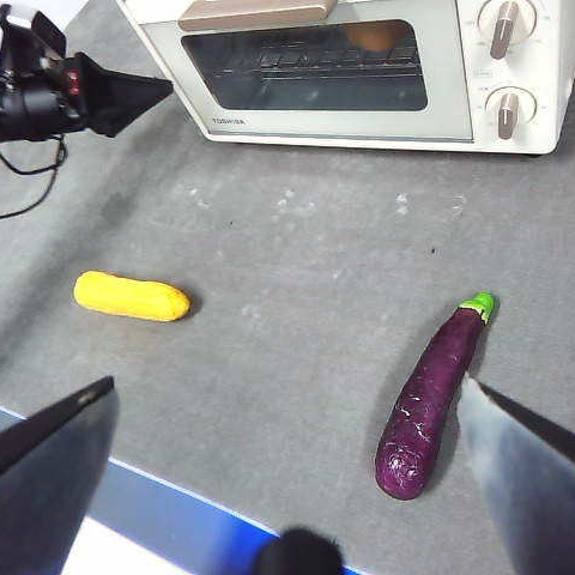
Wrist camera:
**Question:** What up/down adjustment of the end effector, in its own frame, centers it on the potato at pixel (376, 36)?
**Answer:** 10.0 centimetres up

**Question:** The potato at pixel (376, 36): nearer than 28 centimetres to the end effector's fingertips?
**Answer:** no

